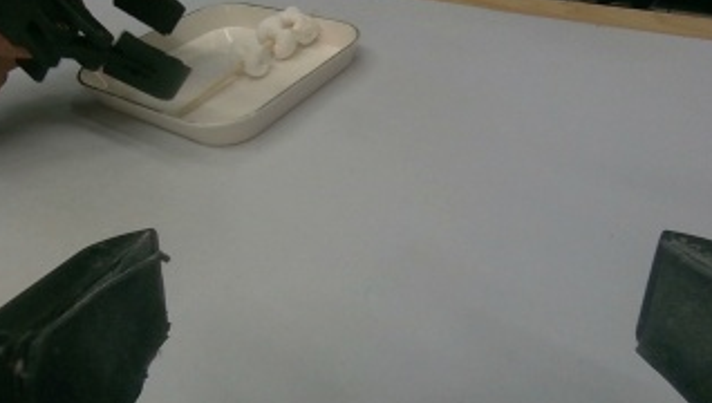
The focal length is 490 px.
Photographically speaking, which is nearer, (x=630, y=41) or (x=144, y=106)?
(x=144, y=106)

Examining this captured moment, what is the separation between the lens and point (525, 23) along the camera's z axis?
383 millimetres

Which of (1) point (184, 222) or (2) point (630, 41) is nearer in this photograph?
(1) point (184, 222)

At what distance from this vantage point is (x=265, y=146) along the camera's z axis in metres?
0.276

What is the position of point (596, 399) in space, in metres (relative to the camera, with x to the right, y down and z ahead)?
(0.078, 0.064, 0.155)

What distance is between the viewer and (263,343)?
0.586 ft

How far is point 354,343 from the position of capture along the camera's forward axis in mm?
176

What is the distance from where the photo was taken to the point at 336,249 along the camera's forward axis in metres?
0.213

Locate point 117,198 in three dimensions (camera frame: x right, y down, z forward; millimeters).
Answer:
(-123, -2, 248)

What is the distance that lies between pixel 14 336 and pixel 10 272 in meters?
0.197

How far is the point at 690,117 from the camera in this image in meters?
0.275

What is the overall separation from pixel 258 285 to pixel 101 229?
9.0 cm

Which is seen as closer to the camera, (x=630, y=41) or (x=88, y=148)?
(x=88, y=148)

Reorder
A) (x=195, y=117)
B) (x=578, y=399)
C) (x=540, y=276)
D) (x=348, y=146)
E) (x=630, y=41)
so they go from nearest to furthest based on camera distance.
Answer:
(x=578, y=399)
(x=540, y=276)
(x=348, y=146)
(x=195, y=117)
(x=630, y=41)

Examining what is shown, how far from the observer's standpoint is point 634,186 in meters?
0.233

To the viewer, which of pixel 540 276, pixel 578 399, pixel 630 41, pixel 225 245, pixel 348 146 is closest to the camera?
pixel 578 399

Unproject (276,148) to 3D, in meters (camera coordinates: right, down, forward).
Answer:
(-0.045, -0.029, 0.274)

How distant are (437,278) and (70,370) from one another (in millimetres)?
154

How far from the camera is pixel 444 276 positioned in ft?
0.649

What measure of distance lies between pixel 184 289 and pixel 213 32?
0.270m

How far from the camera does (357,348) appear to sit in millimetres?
175

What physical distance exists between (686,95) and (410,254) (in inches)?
8.29

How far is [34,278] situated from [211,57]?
21.5 centimetres
